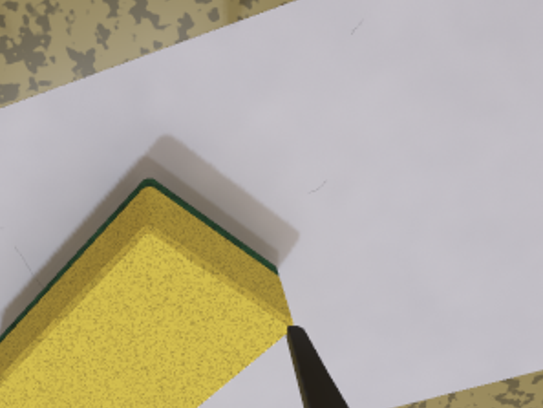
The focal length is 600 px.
Input: Straight-line distance, the sponge seen at 136,330 to the spot at pixel 207,44?
Output: 108 millimetres
Input: Can you measure the spot at pixel 216,123 to the spot at pixel 399,366?
Output: 159 millimetres
Input: The sponge seen at 136,330 is how far from the camera?
Output: 221 millimetres
Input: i need the depth for the spot at pixel 216,123
Output: 224 millimetres
Input: Quick sanity check: the spot at pixel 514,63 more than 500 millimetres out from the camera?
Output: no
Input: Along the viewing direction, how far away is the spot at pixel 70,216?
Output: 233 millimetres
